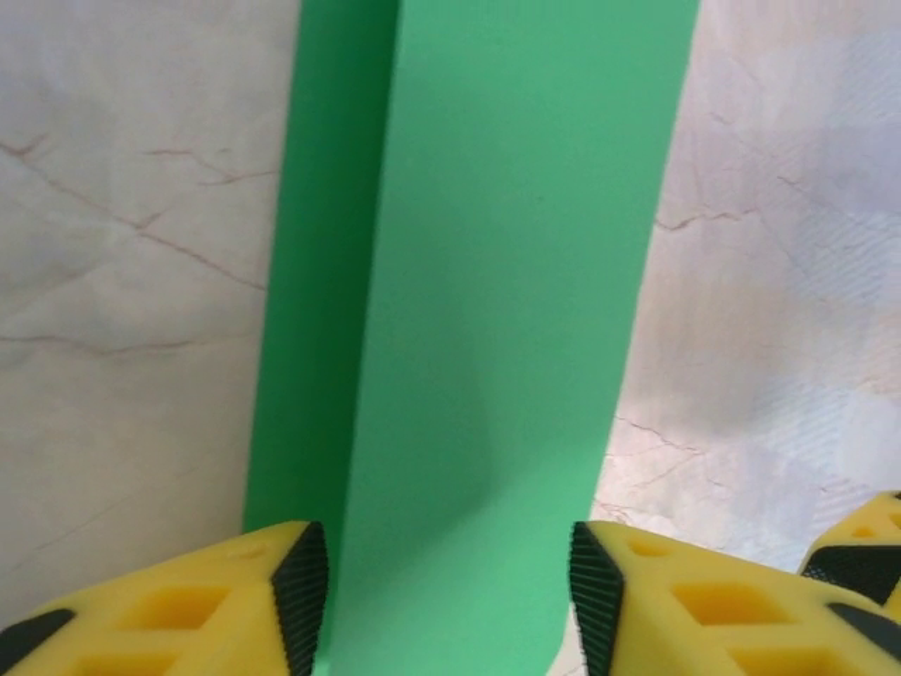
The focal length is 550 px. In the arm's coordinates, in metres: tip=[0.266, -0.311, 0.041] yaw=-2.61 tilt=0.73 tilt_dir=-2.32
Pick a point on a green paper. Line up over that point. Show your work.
Green paper: at (532, 109)
Spot straight below the gripper: (393, 510)
Gap right in the picture ≈ 0.035 m
Gap up in the picture ≈ 0.073 m
Picture right, in the arm's axes = (cos(yaw), sin(yaw)) = (cos(-2.61), sin(-2.61)) = (-0.862, -0.507)
Picture up, in the arm's axes = (-sin(yaw), cos(yaw)) = (0.507, -0.862)
Move = gap right * picture right + gap up * picture up = 0.035 * (-0.862, -0.507) + 0.073 * (0.507, -0.862) = (0.007, -0.081) m
New position = tip + move = (0.266, -0.311) + (0.007, -0.081) = (0.273, -0.392) m
Length of the move = sqrt(0.007^2 + (-0.081)^2) = 0.081 m
Lined up already (within 0.02 m)? 0.081 >= 0.02, so no
